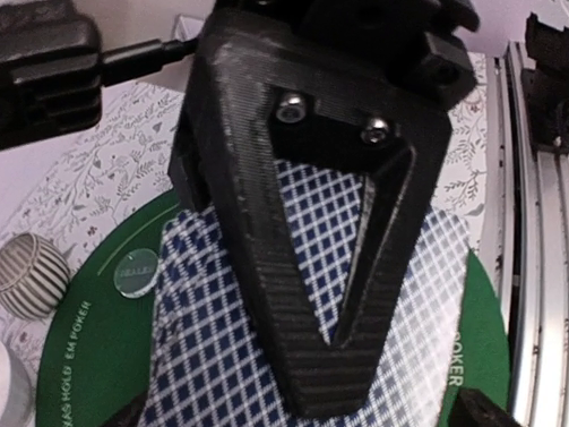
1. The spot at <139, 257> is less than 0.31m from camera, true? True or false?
false
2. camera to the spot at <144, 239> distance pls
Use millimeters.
446mm
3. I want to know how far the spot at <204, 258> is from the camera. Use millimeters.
76mm
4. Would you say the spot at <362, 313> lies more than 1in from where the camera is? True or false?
true
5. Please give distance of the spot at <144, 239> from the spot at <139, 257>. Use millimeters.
34mm
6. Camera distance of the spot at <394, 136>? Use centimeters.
8.6cm
